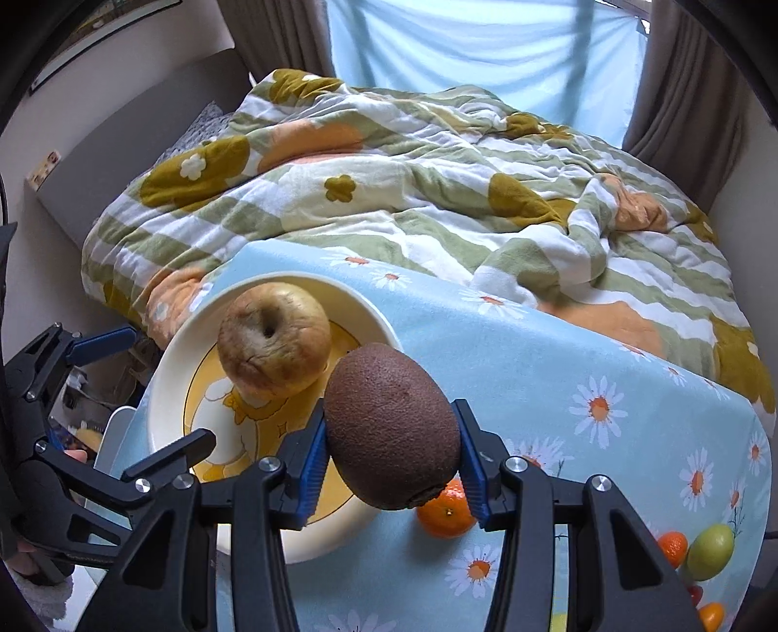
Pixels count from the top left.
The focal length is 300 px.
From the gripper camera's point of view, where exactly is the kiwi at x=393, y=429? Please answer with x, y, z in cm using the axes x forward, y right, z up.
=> (9.0, 0.1, -3.0)
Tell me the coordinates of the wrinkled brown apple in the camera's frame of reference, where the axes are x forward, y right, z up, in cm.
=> (15.5, -6.3, -0.6)
